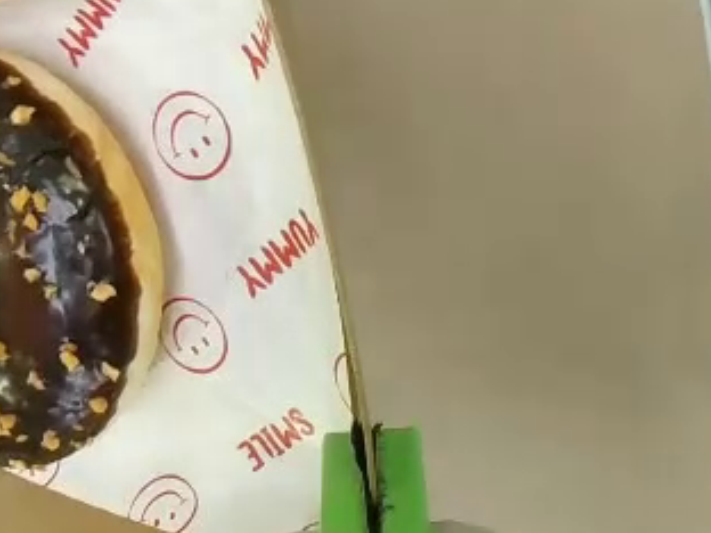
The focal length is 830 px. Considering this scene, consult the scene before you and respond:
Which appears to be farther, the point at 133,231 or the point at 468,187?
the point at 468,187

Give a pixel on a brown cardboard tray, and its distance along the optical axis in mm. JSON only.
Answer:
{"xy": [283, 124], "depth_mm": 148}

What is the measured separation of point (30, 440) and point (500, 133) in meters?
0.259

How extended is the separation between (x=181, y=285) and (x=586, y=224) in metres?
0.259

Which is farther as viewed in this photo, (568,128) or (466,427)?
(466,427)

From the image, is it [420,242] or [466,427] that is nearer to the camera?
[420,242]

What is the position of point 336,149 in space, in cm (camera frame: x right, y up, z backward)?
(-0.8, 5.2, -36.1)

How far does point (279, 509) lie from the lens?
0.581 ft

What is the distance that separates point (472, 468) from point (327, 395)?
0.294 m

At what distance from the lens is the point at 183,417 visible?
0.175 m

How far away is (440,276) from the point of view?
15.29 inches

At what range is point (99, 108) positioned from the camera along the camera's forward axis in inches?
5.95

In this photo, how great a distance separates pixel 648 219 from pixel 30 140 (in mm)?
309

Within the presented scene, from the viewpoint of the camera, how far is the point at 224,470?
17.7 centimetres

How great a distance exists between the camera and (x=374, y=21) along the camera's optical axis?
336mm

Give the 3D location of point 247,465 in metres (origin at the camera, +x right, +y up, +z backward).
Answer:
(-0.023, -0.043, -0.175)

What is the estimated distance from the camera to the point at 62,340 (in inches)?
5.64

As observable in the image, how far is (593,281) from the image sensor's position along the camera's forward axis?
389 millimetres
